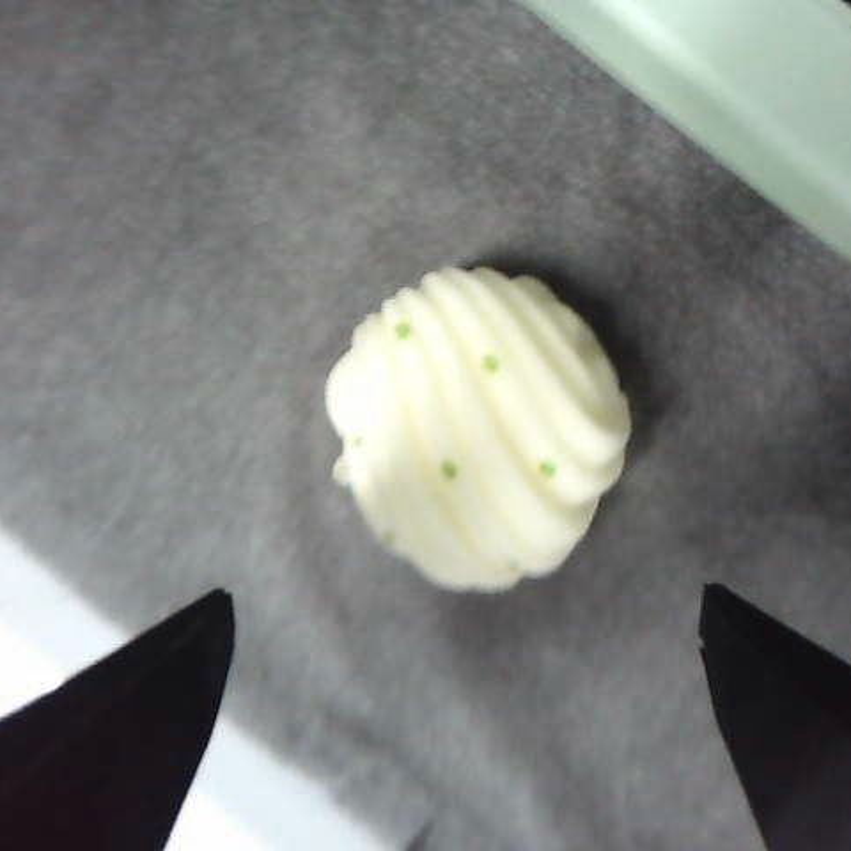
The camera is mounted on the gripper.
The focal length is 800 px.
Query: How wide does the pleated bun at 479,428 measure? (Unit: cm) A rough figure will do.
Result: ~6 centimetres.
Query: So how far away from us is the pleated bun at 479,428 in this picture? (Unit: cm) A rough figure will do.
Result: ~13 centimetres.
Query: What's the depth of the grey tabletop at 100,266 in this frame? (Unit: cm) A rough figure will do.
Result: ~17 centimetres.
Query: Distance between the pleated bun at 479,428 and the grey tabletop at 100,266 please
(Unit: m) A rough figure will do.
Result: ~0.09 metres.
